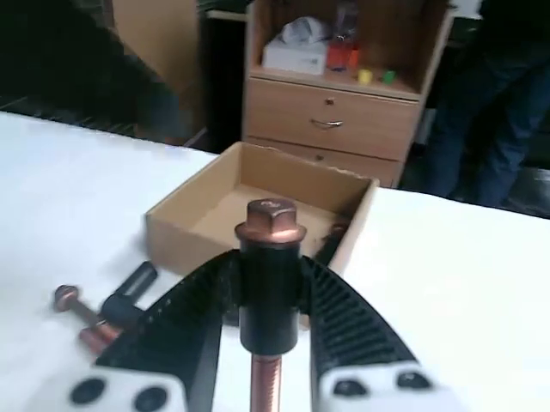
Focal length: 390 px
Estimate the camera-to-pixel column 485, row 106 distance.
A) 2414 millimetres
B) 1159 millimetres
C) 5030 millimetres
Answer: B) 1159 millimetres
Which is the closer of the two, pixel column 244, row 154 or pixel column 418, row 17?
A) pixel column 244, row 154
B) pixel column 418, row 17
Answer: A) pixel column 244, row 154
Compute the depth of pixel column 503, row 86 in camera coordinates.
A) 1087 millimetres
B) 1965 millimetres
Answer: A) 1087 millimetres
